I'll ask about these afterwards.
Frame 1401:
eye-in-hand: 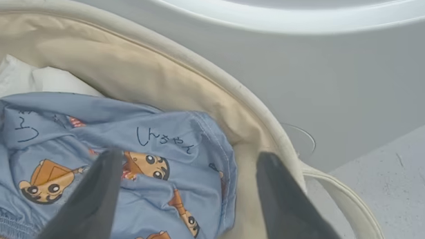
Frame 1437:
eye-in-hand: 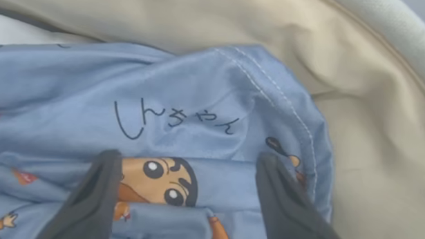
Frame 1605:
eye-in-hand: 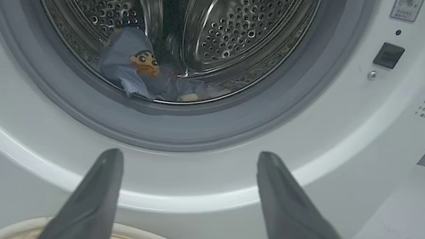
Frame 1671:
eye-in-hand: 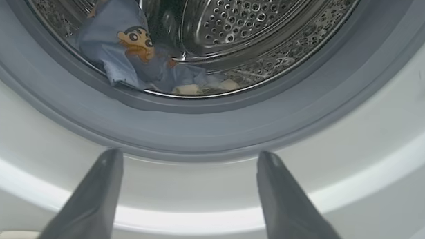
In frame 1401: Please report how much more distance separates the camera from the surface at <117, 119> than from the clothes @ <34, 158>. 1.5 inches
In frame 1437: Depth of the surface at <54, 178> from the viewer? 5.1 inches
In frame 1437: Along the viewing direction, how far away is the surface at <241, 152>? 6.0 inches
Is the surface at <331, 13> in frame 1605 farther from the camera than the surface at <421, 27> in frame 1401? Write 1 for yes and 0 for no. 1
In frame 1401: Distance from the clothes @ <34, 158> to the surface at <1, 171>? 0.9 inches
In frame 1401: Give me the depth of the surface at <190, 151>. 12.0 inches
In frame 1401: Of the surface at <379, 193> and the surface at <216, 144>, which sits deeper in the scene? the surface at <379, 193>
